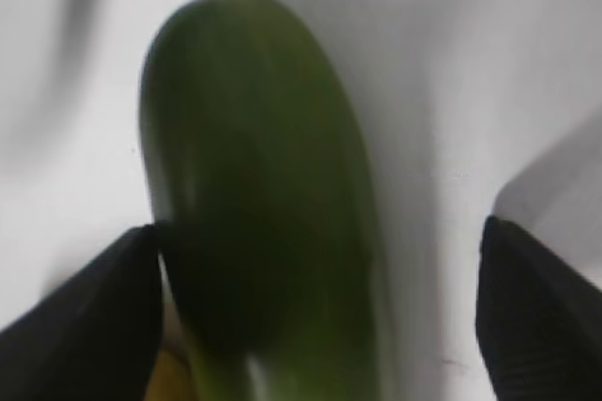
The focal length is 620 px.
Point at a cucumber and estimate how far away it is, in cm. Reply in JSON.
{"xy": [253, 153], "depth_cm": 10.1}
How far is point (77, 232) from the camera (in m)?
0.165
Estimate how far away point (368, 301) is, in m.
0.116
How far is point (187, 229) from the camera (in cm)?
10.5
